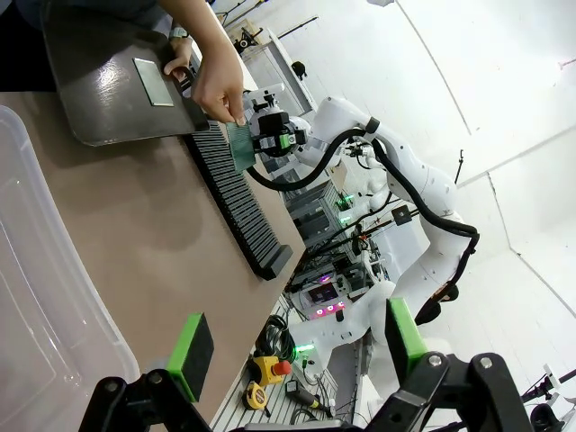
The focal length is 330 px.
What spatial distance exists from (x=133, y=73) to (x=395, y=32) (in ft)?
13.327

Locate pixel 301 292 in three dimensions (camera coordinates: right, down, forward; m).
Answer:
(0.128, 0.665, 3.008)

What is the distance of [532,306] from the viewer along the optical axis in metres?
2.733

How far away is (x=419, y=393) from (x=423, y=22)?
4.561 m

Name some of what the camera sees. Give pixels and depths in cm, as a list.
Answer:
- rack (238, 202): 82.7 cm
- box (36, 298): 28.7 cm
- tray (100, 100): 44.2 cm
- small pale rectangle (154, 81): 59.8 cm

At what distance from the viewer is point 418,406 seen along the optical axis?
0.231 ft

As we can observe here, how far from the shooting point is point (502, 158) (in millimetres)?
3713

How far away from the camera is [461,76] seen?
11.571 ft

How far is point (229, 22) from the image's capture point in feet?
12.080

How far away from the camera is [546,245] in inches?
135.50

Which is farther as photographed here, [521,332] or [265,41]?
[265,41]

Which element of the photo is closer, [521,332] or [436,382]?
[436,382]

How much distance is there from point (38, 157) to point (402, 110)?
422.8cm

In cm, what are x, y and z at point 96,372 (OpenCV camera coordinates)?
(-21.4, 16.9, 29.2)

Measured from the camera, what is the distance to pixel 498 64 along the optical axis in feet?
10.815

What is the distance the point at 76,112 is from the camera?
384 millimetres

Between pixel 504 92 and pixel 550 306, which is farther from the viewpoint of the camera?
pixel 504 92

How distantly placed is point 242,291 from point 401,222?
1.879 meters
